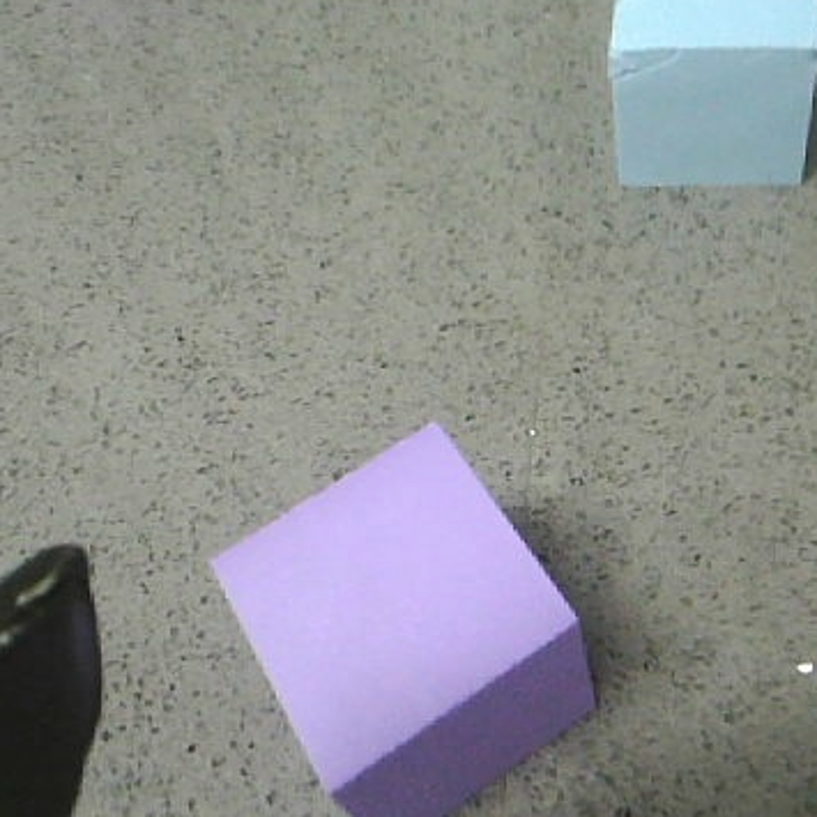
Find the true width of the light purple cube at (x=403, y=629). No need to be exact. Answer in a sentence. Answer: The width of the light purple cube at (x=403, y=629) is 6 centimeters.
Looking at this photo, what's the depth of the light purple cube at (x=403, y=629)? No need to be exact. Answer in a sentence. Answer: The light purple cube at (x=403, y=629) lies at roughly 24 centimeters from the camera.
